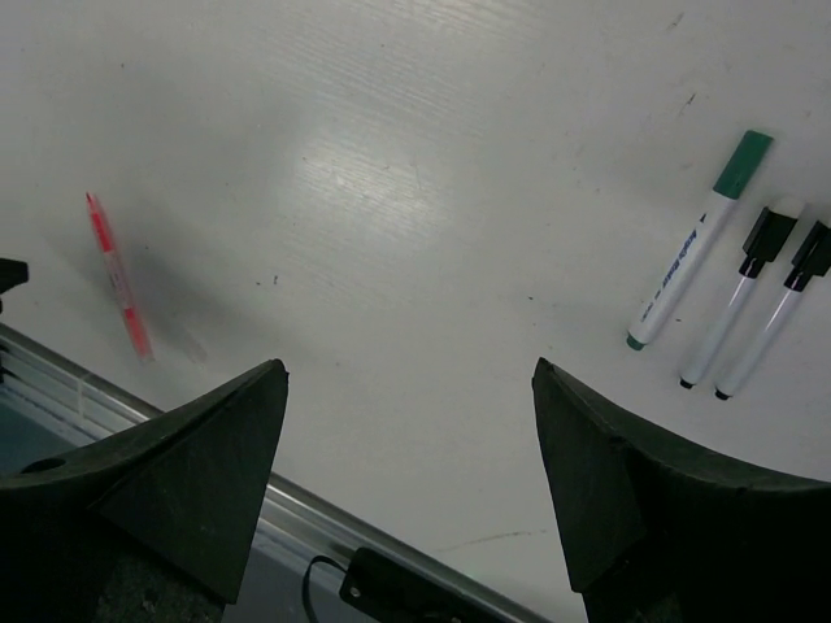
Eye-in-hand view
<question>In a horizontally flipped print of this photo, which half, right or left, should you tell a friend to check for the red pen at (101,230)?</question>
<answer>right</answer>
<question>If the green cap at (751,149) were in the middle of the frame, which direction, left or right, would the camera turn to put the red pen at (101,230) there instead?</question>
<answer>left</answer>
<question>Suppose a robot drags the green cap at (751,149) a little to the right. Relative to the image, is that away from the centre or toward the centre?</question>
<answer>away from the centre</answer>
